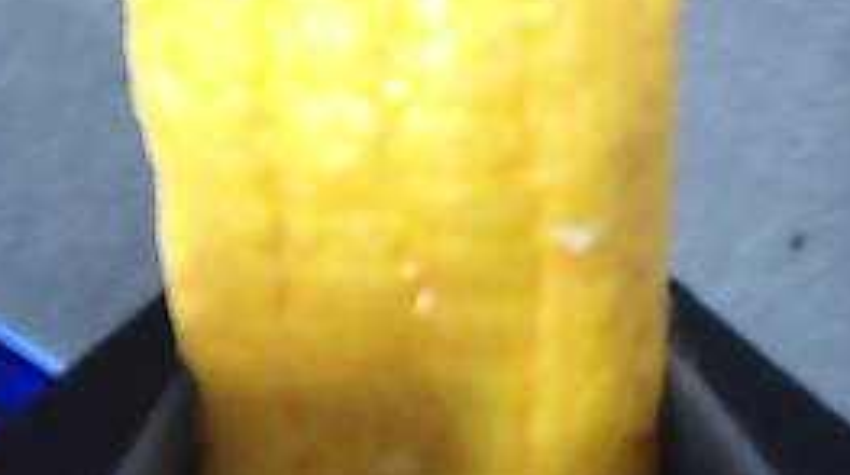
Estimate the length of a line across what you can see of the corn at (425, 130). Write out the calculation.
Physical size ~ 3.7 cm
Edges: (143, 130), (670, 130)
Size in the image = 670 - 143 = 527 px
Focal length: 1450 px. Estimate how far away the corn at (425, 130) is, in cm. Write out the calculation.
Depth = focal length * physical size / size in the image = 1450 * 3.7 / 527 = 10.2 cm
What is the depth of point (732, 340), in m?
0.115
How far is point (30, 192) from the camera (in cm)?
41.6
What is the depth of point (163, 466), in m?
0.101
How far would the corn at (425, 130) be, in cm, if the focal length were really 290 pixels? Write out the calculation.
Depth = focal length * physical size / size in the image = 290 * 3.7 / 527 = 2.0 cm
